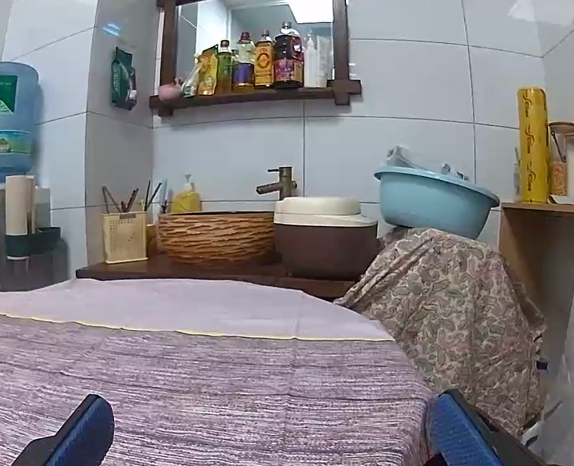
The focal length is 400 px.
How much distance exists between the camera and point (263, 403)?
13.43 inches

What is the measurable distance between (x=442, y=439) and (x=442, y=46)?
4.764 ft

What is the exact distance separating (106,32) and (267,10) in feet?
1.972

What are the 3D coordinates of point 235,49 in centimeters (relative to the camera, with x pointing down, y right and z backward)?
(-66.7, -17.8, -132.1)

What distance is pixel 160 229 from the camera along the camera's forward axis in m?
1.074

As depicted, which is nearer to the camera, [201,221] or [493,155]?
[201,221]

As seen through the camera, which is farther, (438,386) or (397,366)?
(438,386)

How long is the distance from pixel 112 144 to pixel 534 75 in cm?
150.8

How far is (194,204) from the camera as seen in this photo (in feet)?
4.631

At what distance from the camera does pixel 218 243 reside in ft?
3.296

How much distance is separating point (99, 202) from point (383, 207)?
86.4cm

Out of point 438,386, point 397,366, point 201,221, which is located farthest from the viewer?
point 201,221

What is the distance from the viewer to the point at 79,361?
0.408m

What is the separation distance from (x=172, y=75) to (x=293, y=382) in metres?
1.375

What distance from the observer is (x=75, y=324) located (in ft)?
1.749

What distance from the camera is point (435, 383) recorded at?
84.2 centimetres

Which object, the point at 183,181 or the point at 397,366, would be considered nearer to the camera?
the point at 397,366

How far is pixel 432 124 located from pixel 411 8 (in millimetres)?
460

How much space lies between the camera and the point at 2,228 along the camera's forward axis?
913 mm

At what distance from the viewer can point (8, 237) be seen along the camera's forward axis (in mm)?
916

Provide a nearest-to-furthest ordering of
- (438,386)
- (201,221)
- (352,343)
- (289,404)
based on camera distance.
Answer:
(289,404) → (352,343) → (438,386) → (201,221)

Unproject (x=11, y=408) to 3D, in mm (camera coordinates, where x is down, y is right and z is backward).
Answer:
(157, -260, -282)

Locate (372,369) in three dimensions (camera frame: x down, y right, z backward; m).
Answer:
(0.150, 0.097, -0.417)
